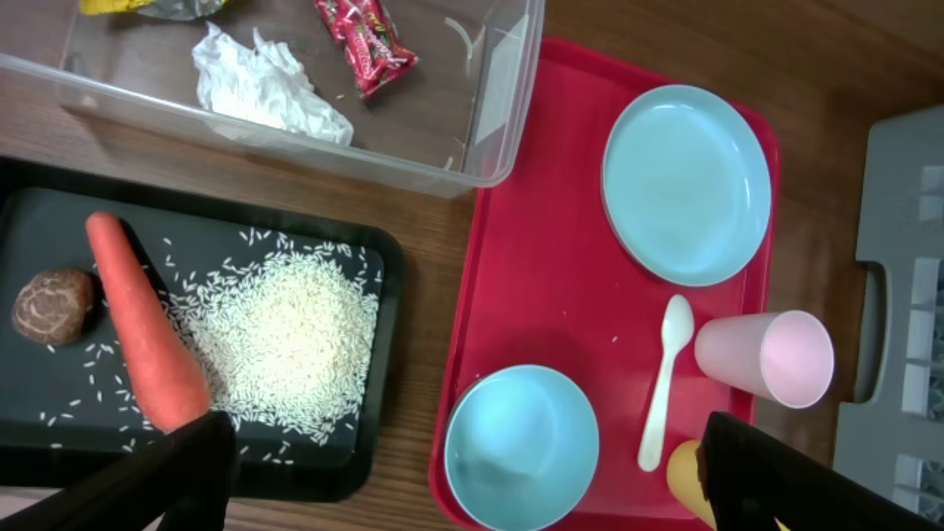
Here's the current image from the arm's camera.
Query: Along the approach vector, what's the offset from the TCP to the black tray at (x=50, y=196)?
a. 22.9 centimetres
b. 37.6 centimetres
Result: a.
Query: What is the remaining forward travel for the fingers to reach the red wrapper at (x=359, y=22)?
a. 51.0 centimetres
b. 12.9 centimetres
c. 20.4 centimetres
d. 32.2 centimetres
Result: d.
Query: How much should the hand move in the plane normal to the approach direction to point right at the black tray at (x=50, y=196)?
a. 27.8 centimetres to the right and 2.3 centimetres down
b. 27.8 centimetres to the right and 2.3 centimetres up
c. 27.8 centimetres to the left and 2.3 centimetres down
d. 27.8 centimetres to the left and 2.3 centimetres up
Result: c.
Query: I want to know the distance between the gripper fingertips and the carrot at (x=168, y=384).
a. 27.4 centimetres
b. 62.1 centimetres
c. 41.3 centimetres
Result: a.
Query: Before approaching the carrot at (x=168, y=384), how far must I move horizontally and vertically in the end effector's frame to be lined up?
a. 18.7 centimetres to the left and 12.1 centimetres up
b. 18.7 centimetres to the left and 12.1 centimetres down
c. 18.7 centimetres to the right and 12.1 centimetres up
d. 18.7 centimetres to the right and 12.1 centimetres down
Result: b.
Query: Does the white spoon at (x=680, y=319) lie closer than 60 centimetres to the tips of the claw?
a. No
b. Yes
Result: b.
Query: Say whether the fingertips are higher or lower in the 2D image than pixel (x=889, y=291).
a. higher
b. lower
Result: b.
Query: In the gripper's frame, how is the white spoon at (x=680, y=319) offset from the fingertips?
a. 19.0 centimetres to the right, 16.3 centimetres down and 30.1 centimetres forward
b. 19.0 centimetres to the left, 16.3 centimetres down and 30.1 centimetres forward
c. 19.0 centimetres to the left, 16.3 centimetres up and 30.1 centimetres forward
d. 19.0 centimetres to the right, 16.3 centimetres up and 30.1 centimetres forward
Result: a.
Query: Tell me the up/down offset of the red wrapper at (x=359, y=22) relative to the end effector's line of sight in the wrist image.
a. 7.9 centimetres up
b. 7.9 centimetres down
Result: a.
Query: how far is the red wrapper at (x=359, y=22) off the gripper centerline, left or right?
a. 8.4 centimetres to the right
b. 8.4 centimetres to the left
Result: b.
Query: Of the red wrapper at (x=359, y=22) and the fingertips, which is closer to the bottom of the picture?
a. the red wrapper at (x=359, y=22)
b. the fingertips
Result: b.
